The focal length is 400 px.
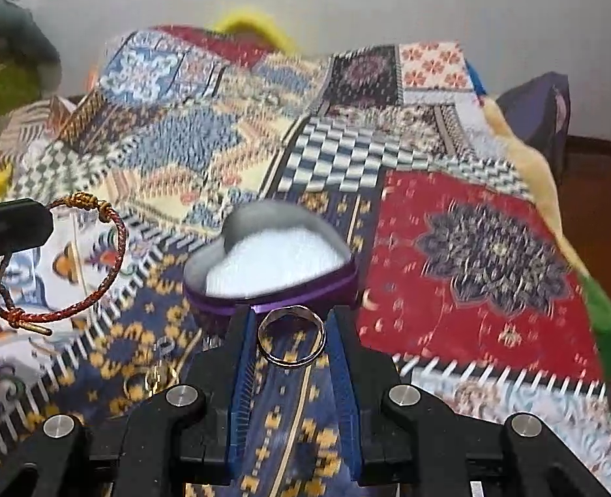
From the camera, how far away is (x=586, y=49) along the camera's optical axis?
1166 mm

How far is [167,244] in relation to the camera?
0.30 metres

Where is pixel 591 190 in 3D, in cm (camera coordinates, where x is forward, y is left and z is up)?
(130.4, -114.7, 20.9)

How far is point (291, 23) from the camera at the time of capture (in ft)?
4.24

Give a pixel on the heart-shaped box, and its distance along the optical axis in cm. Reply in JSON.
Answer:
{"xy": [272, 268], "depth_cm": 23.5}

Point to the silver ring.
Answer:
(290, 332)

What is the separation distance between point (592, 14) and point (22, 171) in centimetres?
187.4

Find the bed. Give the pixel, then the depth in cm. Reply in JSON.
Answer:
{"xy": [480, 259], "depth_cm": 25.3}

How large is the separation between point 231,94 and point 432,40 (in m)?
1.03

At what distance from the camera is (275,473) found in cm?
16.1

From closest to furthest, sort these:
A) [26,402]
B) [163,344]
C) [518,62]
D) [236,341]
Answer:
[236,341] → [26,402] → [163,344] → [518,62]

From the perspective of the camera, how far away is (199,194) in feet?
1.11

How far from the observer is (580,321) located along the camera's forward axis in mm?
211

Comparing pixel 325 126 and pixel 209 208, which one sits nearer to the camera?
pixel 209 208

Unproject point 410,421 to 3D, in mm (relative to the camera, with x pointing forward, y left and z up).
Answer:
(70, -20, -33)

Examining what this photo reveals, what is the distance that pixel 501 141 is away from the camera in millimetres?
497

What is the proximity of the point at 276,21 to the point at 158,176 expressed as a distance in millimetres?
1211

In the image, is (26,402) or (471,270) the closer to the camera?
(26,402)

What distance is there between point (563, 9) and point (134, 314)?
65.19 inches

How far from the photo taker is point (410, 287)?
0.796 ft
